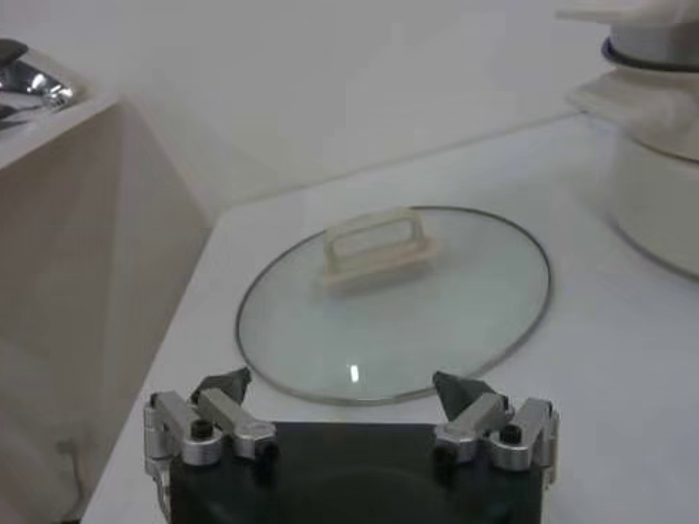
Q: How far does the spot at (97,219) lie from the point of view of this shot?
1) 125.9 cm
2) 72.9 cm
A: 2
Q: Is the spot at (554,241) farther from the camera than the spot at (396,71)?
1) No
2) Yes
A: 1
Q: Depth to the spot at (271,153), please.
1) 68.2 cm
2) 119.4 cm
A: 1
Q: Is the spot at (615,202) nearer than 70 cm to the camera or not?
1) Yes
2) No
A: 1
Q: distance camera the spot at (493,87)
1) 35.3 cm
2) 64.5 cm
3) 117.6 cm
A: 2
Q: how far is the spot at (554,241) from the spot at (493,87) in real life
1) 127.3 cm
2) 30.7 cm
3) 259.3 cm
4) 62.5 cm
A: 2
